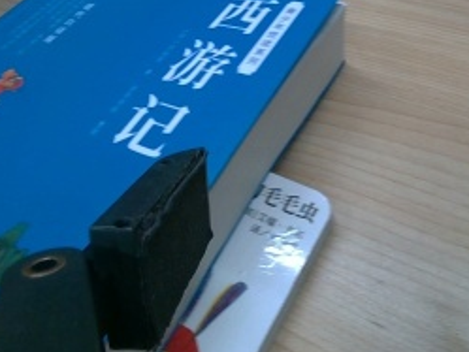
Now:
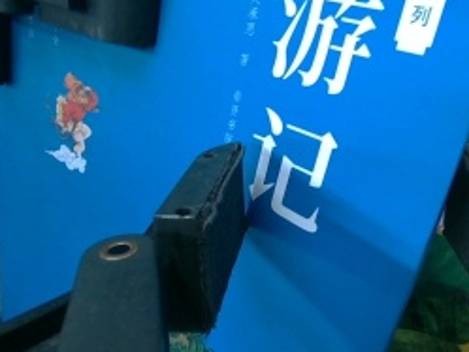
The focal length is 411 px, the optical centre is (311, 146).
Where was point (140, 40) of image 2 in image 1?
moved
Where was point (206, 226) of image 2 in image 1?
on the gripper
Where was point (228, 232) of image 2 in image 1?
on the gripper
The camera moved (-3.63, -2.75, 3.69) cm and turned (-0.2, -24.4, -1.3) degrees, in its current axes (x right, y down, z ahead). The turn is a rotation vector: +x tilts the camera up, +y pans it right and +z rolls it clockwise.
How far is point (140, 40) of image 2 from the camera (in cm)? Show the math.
Match in image 1: it moved, so can't triangulate
Depth by eye ≈ 11.0 cm
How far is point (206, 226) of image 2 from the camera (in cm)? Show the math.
Match in image 1: it moves with the camera, so can't triangulate
Depth by eye ≈ 6.9 cm
